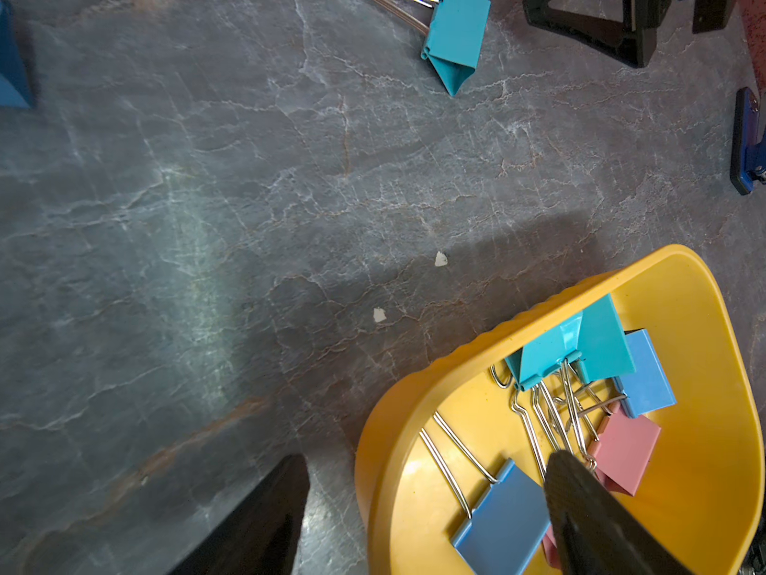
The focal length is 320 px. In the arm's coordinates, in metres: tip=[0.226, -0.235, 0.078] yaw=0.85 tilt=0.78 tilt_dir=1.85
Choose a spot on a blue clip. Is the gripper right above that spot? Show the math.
Blue clip: at (505, 518)
Where the gripper would land: (360, 419)
Offset right in the picture ≈ 0.073 m
Offset up in the picture ≈ -0.050 m
Picture right, in the arm's axes = (cos(yaw), sin(yaw)) = (cos(0.85), sin(0.85)) = (0.660, 0.751)
Picture up, in the arm's axes = (-sin(yaw), cos(yaw)) = (-0.751, 0.660)
Move = offset right × picture right + offset up × picture up = 0.073 × (0.660, 0.751) + (-0.050) × (-0.751, 0.660) = (0.086, 0.022) m
Target = tip + move = (0.226, -0.235) + (0.086, 0.022) = (0.312, -0.213) m
Distance to move = √(0.086² + 0.022²) = 0.089 m
Lined up (within 0.02 m)? 0.089 ≥ 0.02, so no
